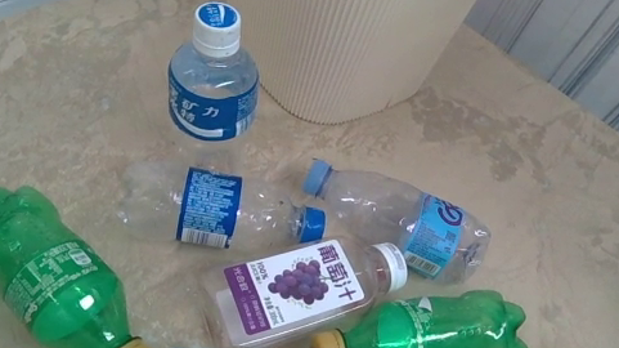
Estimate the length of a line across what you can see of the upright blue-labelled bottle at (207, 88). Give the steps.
Real span ~ 6.1 cm
Edges: (169, 88), (256, 88)
Span in the image = 256 - 169 = 87 px
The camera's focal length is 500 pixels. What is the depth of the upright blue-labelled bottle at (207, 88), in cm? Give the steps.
Distance from the camera = focal length * real span / span in the image = 500 * 6.1 / 87 = 35.1 cm
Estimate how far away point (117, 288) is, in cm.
32.7
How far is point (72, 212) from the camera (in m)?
0.399
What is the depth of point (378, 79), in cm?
46.9
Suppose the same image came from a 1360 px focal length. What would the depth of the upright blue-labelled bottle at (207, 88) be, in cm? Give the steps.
Distance from the camera = focal length * real span / span in the image = 1360 * 6.1 / 87 = 95.4 cm
